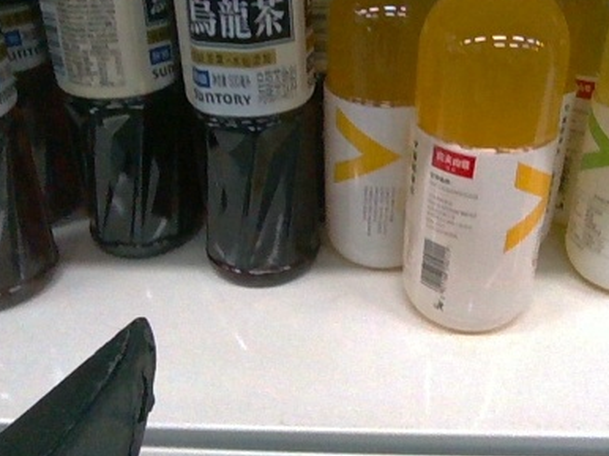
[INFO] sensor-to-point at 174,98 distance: 331 mm.
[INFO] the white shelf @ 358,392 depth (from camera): 282 mm.
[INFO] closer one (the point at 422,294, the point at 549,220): The point at 422,294.
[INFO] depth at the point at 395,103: 295 mm.
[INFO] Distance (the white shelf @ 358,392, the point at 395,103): 134 mm.
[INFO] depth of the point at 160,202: 357 mm.
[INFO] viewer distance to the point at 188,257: 368 mm.
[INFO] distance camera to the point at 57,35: 308 mm.
